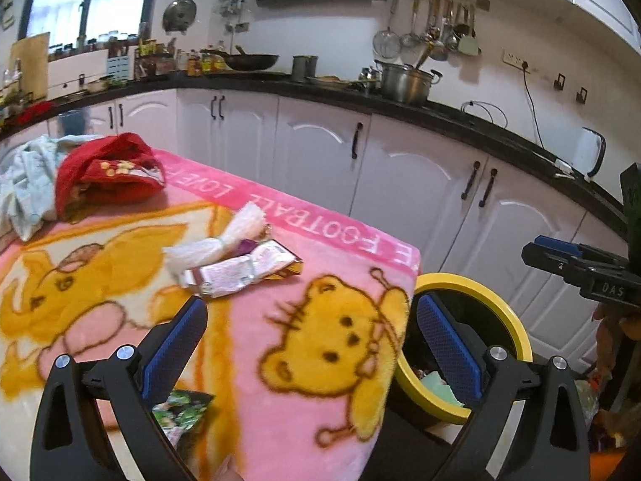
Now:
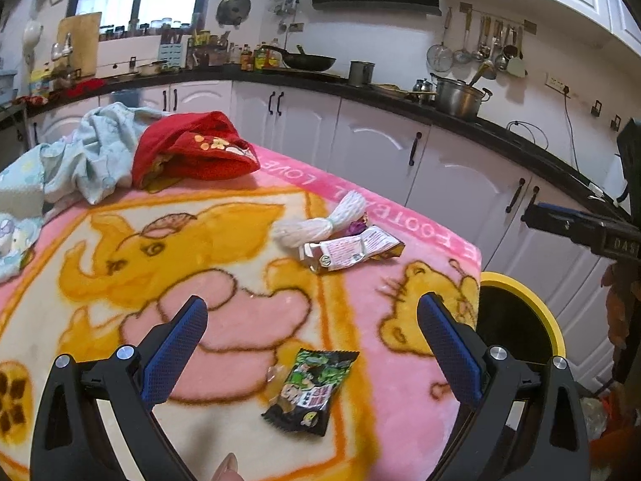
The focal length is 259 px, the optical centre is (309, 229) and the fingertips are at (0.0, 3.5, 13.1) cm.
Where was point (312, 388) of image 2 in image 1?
[173, 427]
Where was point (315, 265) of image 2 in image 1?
[198, 292]
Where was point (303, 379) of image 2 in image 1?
[163, 418]
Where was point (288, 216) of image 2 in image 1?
[188, 236]
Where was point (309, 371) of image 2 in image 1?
[170, 410]
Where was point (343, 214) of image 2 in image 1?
[234, 232]
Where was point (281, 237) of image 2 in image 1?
[170, 264]
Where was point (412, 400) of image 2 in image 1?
[289, 448]
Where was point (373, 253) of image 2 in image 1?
[265, 274]
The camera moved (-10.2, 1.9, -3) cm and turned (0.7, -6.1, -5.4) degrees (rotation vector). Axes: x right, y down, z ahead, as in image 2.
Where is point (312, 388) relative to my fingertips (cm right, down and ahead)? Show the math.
In image 1: (173, 427)
Lens distortion: too large to triangulate
Estimated depth ~ 16.3 cm
Right of the camera ~ 0.3 cm
Down from the camera ~ 11.6 cm
From the fingertips = (right, down, depth) - fingertips = (0.3, 11.6, 16.3) - (0.0, 3.5, 13.1) = (0.3, 8.1, 3.2) cm
Would the fingertips close on that exact spot? no
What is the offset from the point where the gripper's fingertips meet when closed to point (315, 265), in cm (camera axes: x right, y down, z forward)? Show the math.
In image 1: (198, 292)
Lens distortion: too large to triangulate
Estimated depth ~ 28.9 cm
Right of the camera = (x - centre x) * depth / focal length = (315 - 309) * 28.9 / 259 = 0.7 cm
Down from the camera = (y - centre y) * depth / focal length = (265 - 229) * 28.9 / 259 = 4.0 cm
From the fingertips = (right, down, depth) - fingertips = (0.7, 4.0, 28.9) - (0.0, 3.5, 13.1) = (0.7, 0.5, 15.8) cm
Would the fingertips close on that exact spot? no
